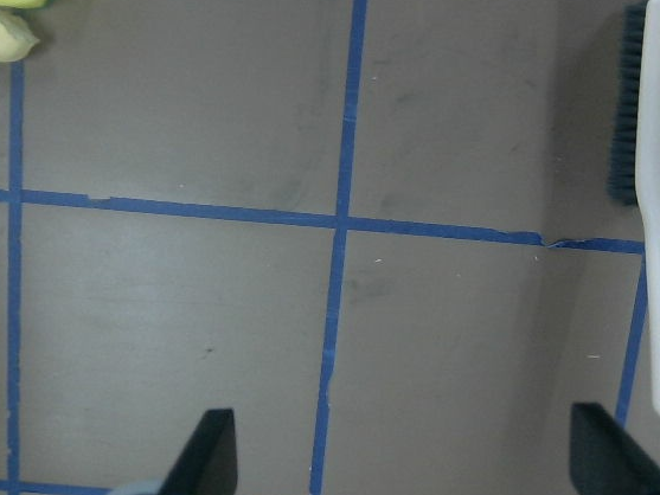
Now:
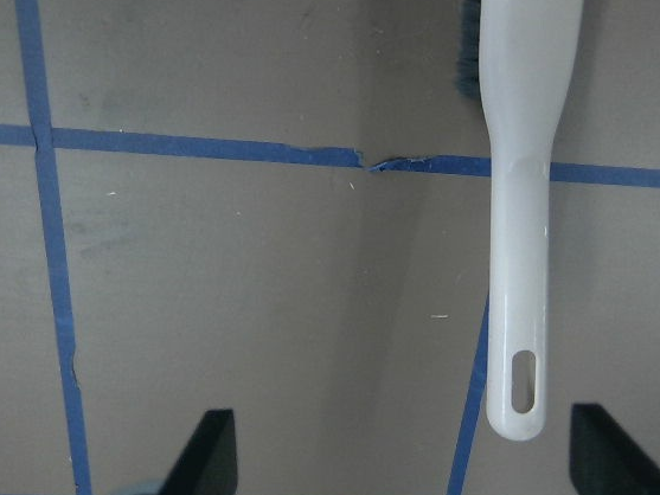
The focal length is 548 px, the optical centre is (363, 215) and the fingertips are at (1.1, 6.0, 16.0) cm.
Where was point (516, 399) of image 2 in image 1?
out of view
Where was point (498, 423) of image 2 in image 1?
out of view
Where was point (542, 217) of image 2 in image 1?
out of view
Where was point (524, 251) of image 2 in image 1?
out of view
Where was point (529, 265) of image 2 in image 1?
out of view
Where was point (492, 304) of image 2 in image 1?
[652, 327]
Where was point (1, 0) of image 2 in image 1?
[333, 139]
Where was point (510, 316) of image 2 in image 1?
out of view
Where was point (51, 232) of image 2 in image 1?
[333, 287]
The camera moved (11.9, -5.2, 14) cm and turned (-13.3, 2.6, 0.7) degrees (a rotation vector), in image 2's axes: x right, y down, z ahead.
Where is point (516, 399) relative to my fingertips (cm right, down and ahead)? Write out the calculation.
In image 1: out of view, so can't triangulate
Estimated depth ≈ 23.0 cm
Right of the camera = (x - centre x) × depth / focal length = (516 - 363) × 23.0 / 548 = 6.4 cm
Down from the camera = (y - centre y) × depth / focal length = (399 - 215) × 23.0 / 548 = 7.7 cm
From the fingertips = (right, down, depth) - fingertips = (6.4, 7.7, 23.0) - (1.1, 6.0, 16.0) = (5.3, 1.7, 7.0) cm
Is that point where the fingertips would close? no
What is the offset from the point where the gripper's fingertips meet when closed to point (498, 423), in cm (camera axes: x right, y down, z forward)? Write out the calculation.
In image 1: out of view, so can't triangulate
Estimated depth ≈ 23.3 cm
Right of the camera = (x - centre x) × depth / focal length = (498 - 363) × 23.3 / 548 = 5.7 cm
Down from the camera = (y - centre y) × depth / focal length = (423 - 215) × 23.3 / 548 = 8.8 cm
From the fingertips = (right, down, depth) - fingertips = (5.7, 8.8, 23.3) - (1.1, 6.0, 16.0) = (4.6, 2.8, 7.3) cm
Is that point where the fingertips would close? no
